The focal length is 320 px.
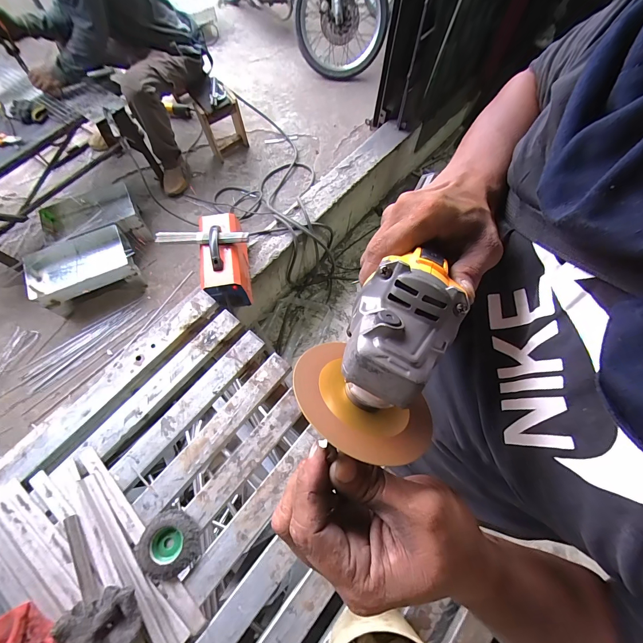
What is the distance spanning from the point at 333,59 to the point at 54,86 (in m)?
1.223

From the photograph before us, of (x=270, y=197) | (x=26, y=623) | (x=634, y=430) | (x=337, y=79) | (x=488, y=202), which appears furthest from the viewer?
(x=337, y=79)

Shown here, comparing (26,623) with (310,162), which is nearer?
(26,623)

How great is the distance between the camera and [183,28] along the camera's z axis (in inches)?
50.68

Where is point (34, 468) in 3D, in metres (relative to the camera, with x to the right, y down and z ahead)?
(-0.521, 0.266, 0.580)

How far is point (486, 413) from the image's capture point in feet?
0.912

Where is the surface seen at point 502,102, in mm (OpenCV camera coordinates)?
(199, -240, 351)

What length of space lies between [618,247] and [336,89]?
77.33 inches

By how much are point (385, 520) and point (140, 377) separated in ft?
2.067

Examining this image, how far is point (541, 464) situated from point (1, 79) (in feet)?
7.141

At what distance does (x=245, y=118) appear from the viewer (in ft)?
5.509

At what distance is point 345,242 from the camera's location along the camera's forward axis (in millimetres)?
1768

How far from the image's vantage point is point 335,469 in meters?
0.190

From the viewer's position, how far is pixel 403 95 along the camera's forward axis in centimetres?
134.1

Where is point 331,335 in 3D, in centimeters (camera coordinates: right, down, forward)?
(5.0, 7.0, 159.3)

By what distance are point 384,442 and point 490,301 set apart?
0.166 metres

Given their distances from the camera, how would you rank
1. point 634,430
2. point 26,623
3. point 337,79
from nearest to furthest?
point 634,430
point 26,623
point 337,79

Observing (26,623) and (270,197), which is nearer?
(26,623)

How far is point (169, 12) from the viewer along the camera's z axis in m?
1.197

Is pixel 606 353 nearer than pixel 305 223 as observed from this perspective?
Yes

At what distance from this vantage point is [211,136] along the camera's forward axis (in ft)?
5.246

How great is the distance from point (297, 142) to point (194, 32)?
0.589m

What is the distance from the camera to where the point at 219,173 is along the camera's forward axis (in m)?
1.639
